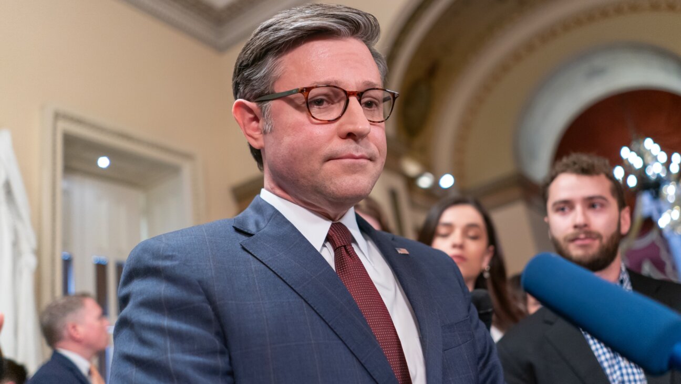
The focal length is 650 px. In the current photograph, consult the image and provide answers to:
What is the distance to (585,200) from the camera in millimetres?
2689

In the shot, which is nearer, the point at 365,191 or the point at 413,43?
the point at 365,191

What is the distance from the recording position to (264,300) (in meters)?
1.27

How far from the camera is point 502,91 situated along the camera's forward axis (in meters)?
8.93

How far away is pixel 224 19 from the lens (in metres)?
6.85

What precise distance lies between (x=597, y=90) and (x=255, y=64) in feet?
27.9

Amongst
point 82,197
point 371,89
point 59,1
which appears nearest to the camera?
point 371,89

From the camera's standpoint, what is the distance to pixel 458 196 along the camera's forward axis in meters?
3.50

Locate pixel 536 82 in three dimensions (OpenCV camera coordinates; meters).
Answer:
(2.68, -1.50, 8.83)

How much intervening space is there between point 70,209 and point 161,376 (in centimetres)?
446

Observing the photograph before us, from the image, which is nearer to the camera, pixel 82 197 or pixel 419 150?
pixel 82 197

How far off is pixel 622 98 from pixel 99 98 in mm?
6385

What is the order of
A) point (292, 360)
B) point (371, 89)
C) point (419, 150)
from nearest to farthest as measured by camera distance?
point (292, 360) → point (371, 89) → point (419, 150)

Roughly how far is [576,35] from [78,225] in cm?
633

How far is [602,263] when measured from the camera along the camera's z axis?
8.45 ft

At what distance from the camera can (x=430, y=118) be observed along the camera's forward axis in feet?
28.7

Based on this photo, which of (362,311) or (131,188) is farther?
(131,188)

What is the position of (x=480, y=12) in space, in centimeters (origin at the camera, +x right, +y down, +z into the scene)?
(172, -221, 798)

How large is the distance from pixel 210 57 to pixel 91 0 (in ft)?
6.00

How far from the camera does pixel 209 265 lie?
1.29 meters

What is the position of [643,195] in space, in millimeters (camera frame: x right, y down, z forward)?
(2713, 35, 5789)

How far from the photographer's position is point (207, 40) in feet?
22.2

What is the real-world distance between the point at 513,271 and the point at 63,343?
6071 mm
